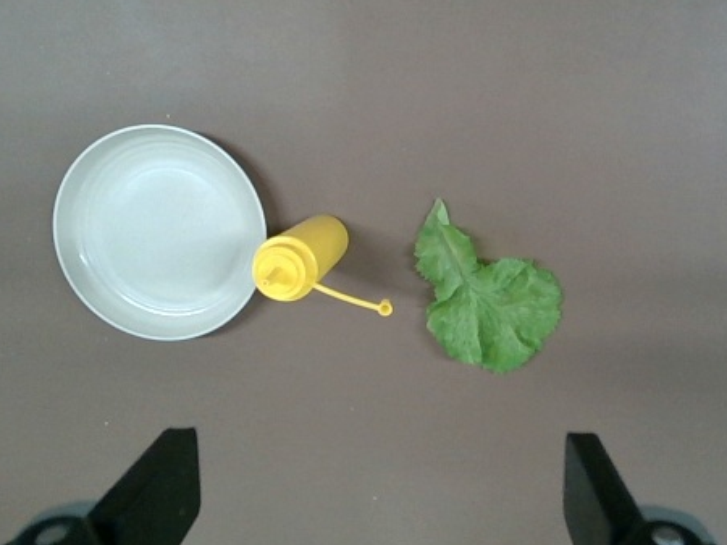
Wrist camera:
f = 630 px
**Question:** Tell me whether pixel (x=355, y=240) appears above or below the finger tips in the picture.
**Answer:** In the picture, pixel (x=355, y=240) is above the finger tips.

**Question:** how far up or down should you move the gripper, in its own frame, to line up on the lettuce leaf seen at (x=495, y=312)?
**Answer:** Move 7.3 centimeters down.

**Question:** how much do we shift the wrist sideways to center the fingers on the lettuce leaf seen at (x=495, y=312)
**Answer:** 7.5 centimeters to the right.

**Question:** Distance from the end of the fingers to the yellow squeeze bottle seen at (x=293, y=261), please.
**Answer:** roughly 28.7 centimeters

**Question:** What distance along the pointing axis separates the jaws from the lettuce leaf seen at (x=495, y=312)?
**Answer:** That'd be 40.3 centimeters.

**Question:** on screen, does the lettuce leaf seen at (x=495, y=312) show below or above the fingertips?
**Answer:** In the picture, the lettuce leaf seen at (x=495, y=312) is above the fingertips.

